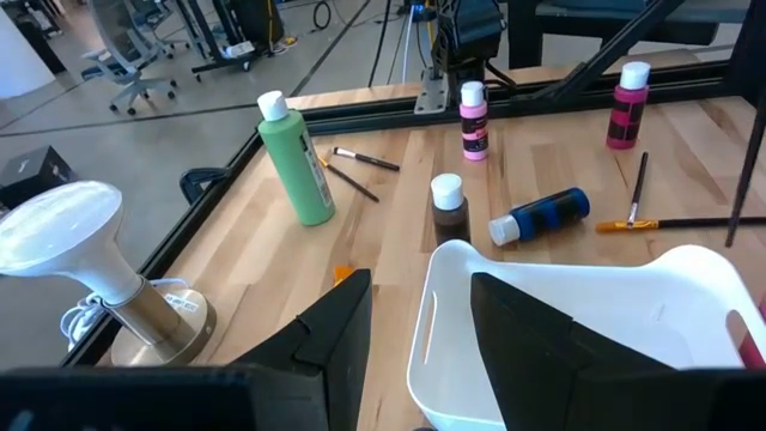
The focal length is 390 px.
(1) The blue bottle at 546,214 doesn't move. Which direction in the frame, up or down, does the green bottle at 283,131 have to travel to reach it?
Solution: down
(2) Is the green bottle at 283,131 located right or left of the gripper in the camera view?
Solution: left
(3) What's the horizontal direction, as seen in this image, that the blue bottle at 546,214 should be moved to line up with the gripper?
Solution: left
